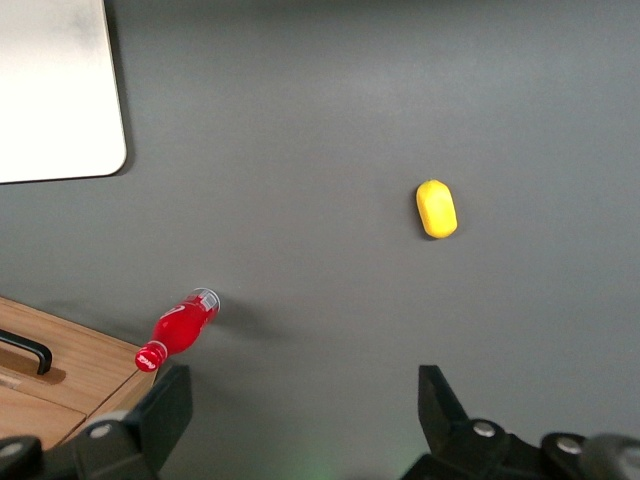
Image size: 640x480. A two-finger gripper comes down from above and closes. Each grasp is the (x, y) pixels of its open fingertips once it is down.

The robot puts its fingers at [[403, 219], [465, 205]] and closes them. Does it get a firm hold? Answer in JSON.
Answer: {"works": true}

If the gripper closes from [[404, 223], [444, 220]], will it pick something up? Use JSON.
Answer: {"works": false, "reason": "finger_hits_object"}

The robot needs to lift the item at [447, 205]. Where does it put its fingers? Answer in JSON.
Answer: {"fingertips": [[411, 215], [455, 202]]}

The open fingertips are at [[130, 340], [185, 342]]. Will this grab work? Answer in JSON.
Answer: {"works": true}

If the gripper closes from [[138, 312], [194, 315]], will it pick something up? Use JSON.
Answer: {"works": false, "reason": "misses"}

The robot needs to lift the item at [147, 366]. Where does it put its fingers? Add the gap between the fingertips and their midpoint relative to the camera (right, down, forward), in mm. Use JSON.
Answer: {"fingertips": [[141, 330], [181, 357]], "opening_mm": 55, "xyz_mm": [-188, 120, 443]}

